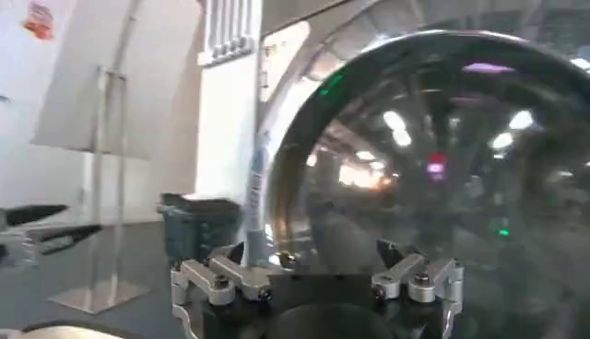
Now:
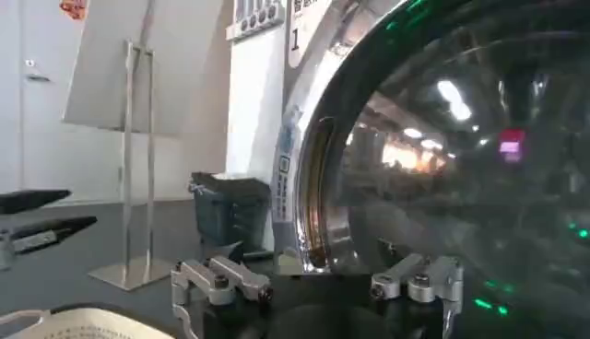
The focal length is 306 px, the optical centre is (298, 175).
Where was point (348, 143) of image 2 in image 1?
[311, 164]
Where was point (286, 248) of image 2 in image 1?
[259, 260]
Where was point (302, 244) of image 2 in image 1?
[272, 256]
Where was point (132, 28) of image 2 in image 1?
[106, 53]
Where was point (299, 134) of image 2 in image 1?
[268, 156]
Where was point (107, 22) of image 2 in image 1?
[81, 47]
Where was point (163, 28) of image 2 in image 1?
[137, 53]
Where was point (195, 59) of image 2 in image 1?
[168, 83]
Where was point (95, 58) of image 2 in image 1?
[67, 81]
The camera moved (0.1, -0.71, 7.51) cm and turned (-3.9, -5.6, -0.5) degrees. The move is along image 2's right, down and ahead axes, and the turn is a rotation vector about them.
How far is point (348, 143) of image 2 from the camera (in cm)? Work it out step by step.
Match in image 1: (311, 164)
Lens distortion: small
Without the rotation = (311, 164) rotated by (3.9, 5.6, 0.5) degrees = (342, 143)
Parallax in x = 342 - 348 = -6 px, too small to triangulate
Depth ≈ 43.2 cm
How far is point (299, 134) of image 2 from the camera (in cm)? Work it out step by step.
Match in image 1: (268, 156)
Lens distortion: small
Without the rotation = (268, 156) rotated by (3.9, 5.6, 0.5) degrees = (298, 135)
Parallax in x = 298 - 299 = -1 px, too small to triangulate
Depth ≈ 40.8 cm
